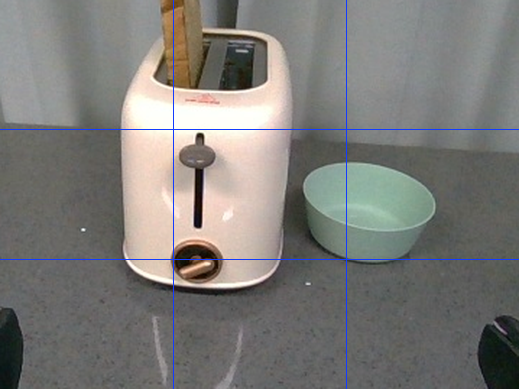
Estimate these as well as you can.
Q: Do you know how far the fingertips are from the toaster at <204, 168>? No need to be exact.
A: 30 cm
